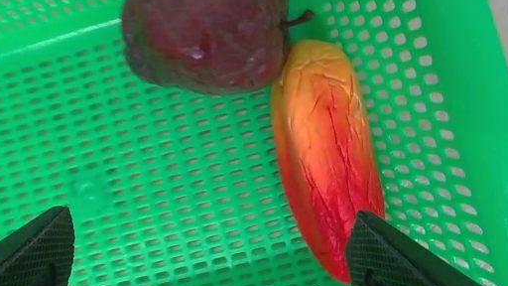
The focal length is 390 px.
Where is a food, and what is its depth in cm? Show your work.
Position in the image: (327, 167)
Edges: (281, 170), (373, 152)
Apparent size = √((373 − 281)² + (170 − 152)²) = 94 px
Real size ≈ 4.4 cm
Distance from the camera = focal length × real size ÷ apparent size = 390 × 4.4 ÷ 94 = 18.3 cm
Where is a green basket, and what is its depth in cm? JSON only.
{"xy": [24, 115], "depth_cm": 23.5}
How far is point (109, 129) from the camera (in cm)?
23.2
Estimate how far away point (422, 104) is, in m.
0.157
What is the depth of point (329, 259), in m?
0.183
